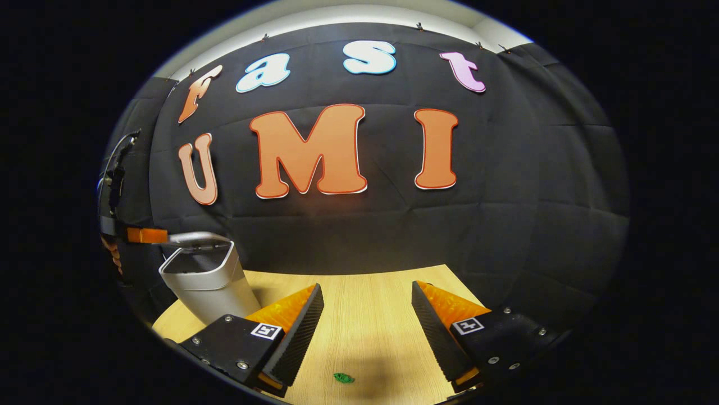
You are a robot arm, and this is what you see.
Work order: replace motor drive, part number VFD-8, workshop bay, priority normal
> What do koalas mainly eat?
Koalas mainly eat eucalyptus leaves.
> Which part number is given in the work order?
VFD-8
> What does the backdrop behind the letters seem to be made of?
It seems to be made of dark fabric.
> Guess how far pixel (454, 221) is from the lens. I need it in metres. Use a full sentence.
The z-distance from the camera to pixel (454, 221) is 0.630 m.
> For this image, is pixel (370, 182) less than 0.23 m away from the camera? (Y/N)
N
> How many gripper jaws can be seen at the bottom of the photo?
There are two gripper jaws.
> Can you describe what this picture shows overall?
A gripper with black and orange jaws reaches over a light wooden surface, seen through a round fisheye view. A grey bin stands on the left and a small green item lies near the front. Behind them, a dark cloth backdrop carries big colourful letters.
